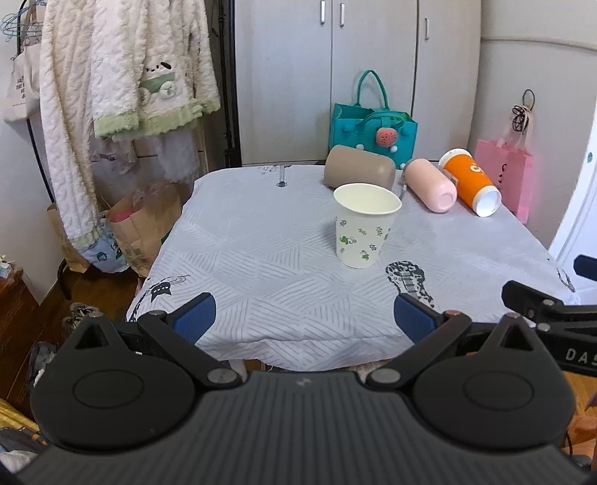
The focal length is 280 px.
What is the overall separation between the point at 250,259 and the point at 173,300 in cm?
10.3

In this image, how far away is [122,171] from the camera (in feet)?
3.582

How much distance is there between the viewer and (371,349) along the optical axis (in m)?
0.236

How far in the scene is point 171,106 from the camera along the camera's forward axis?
627 millimetres

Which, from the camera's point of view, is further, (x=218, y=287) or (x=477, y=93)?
(x=477, y=93)

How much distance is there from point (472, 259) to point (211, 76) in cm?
92.3

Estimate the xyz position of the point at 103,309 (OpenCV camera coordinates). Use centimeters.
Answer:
(-91.0, 36.1, 99.9)

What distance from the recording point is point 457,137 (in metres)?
1.110

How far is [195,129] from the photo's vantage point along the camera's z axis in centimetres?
104.1

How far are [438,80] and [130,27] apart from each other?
1118 mm

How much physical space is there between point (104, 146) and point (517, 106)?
65.51 inches

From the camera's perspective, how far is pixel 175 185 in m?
1.054

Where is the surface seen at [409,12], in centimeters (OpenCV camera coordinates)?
(41.8, -84.9, 77.4)

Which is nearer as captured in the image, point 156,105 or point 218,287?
point 218,287

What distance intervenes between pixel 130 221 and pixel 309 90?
2.629ft

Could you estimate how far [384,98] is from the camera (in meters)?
0.938

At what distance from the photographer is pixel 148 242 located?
0.924 meters

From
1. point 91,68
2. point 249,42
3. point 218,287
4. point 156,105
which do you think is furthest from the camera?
point 249,42

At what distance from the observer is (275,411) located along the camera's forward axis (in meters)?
0.049

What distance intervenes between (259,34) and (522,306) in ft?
3.379

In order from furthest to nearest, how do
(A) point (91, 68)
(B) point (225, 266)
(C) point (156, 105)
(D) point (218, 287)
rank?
(C) point (156, 105) → (A) point (91, 68) → (B) point (225, 266) → (D) point (218, 287)

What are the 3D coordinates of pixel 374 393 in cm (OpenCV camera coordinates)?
(1.6, 3.7, 5.4)
